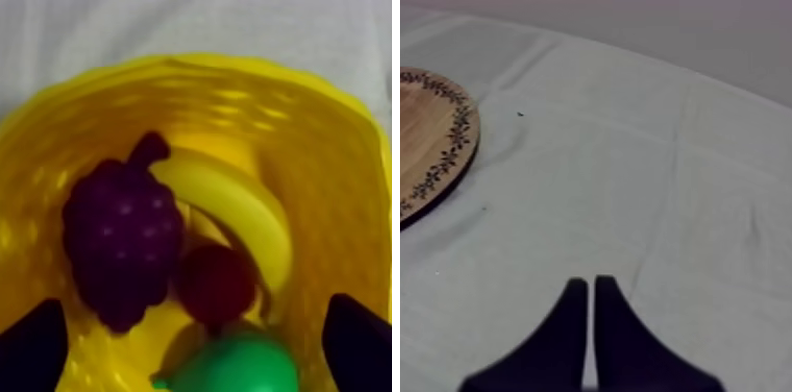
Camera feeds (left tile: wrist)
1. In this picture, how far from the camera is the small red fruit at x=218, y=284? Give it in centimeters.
23.6 centimeters
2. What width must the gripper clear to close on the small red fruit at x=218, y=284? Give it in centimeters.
5.0 centimeters
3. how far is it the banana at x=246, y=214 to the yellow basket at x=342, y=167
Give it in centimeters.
7.0 centimeters
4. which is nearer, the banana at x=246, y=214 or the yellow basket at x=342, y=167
the yellow basket
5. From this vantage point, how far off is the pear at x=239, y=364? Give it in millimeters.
220 millimeters
